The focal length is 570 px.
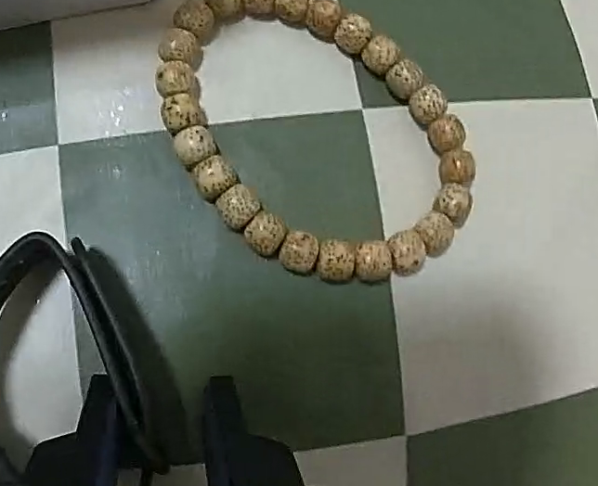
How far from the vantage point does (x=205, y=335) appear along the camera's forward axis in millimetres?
129

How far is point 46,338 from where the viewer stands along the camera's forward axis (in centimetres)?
12.3

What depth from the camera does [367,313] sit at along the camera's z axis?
13.5 cm

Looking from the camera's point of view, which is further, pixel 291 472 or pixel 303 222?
pixel 303 222

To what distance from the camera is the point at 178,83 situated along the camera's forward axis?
13.0 centimetres

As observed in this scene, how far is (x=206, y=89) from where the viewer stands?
0.443 ft

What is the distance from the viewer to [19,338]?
0.399 ft

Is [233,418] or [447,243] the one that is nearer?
[233,418]

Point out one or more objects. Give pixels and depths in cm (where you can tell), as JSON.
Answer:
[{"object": "wooden bead bracelet", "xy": [312, 126]}, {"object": "black wristband", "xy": [61, 348], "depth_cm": 12.3}]

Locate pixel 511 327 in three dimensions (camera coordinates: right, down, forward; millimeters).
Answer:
(56, 21, 141)

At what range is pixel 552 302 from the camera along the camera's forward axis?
0.472 ft

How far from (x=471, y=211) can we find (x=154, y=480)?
10.1 cm

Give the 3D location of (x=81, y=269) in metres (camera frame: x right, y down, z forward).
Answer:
(-0.048, 0.006, 0.122)

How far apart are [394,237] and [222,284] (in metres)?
0.042

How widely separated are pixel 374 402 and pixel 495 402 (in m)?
0.034

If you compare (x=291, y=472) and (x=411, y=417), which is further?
(x=411, y=417)

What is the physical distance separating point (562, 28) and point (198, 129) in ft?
0.380

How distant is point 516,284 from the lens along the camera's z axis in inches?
5.61
